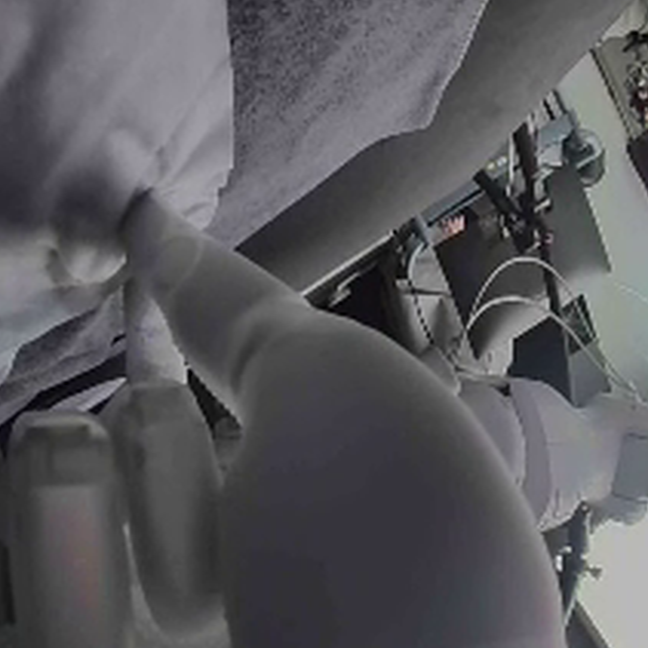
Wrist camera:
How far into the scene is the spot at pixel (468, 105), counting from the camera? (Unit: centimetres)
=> 23.6 centimetres
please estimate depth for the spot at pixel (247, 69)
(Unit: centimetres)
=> 9.0 centimetres
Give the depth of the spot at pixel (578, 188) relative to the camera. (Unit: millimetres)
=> 1240 millimetres
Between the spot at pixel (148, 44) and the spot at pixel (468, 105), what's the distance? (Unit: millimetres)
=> 220 millimetres
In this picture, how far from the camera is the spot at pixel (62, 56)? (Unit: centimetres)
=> 5.2 centimetres
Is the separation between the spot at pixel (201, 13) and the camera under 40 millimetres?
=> nope
